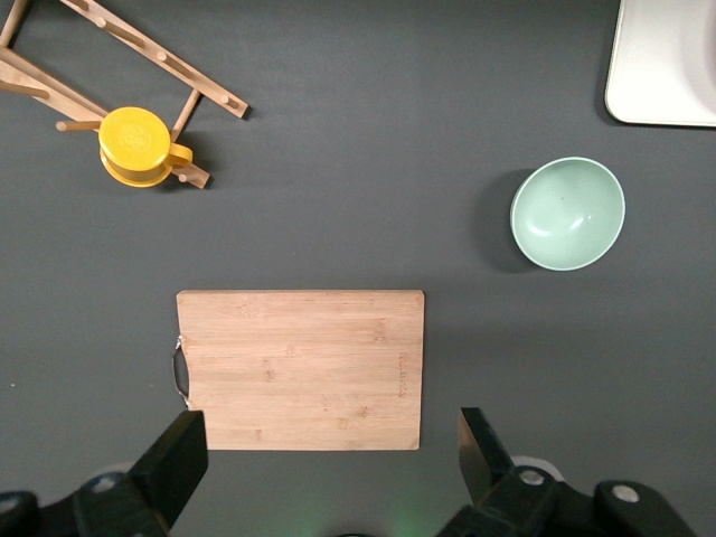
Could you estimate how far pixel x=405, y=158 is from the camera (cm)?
About 55.0 centimetres
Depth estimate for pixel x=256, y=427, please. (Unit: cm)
About 62.5 centimetres
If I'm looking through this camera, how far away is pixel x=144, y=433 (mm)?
About 639 millimetres
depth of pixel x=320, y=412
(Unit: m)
About 0.618 metres
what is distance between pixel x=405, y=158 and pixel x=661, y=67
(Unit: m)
About 0.327 metres
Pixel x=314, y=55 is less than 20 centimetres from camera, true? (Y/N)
N
